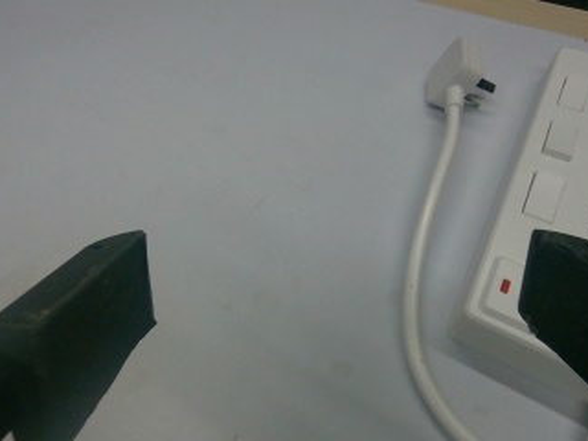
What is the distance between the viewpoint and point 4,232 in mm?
223

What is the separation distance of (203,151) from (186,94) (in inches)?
2.46

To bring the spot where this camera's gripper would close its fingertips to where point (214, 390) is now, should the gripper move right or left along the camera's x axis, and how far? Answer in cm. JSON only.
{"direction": "left", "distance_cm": 4.4}

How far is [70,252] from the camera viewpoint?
21.4 cm

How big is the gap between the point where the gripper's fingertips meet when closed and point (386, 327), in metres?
0.090

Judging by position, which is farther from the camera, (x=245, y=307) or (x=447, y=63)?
(x=447, y=63)

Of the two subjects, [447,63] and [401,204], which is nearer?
[401,204]

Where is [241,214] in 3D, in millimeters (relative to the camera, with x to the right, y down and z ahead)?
(-29, -4, 225)

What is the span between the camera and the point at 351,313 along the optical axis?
188 millimetres

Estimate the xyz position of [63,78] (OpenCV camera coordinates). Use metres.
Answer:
(-0.180, -0.111, 0.311)

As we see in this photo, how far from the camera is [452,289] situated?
7.62 inches

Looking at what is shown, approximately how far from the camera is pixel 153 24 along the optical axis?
35.1 cm

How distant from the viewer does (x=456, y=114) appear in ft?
0.778

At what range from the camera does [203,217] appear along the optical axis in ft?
0.736

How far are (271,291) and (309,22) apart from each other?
0.824 ft

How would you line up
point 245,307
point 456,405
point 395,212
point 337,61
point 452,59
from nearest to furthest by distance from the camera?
1. point 456,405
2. point 245,307
3. point 395,212
4. point 452,59
5. point 337,61

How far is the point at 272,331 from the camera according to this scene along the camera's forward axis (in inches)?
7.27

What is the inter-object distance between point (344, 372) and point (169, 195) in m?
0.139

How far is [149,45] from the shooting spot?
0.332 metres

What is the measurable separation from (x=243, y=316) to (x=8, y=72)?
0.293 metres

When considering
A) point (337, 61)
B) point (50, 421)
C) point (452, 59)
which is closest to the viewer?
point (50, 421)

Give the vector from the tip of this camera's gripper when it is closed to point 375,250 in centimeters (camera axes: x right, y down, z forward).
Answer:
(3.3, 0.9, 9.5)

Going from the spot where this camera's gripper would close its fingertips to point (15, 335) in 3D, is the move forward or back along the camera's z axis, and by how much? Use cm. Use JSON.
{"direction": "back", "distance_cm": 5.5}

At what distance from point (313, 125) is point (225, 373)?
0.165 m

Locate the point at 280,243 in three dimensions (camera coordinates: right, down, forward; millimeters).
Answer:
(-7, 12, 213)

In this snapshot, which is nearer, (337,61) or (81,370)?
(81,370)
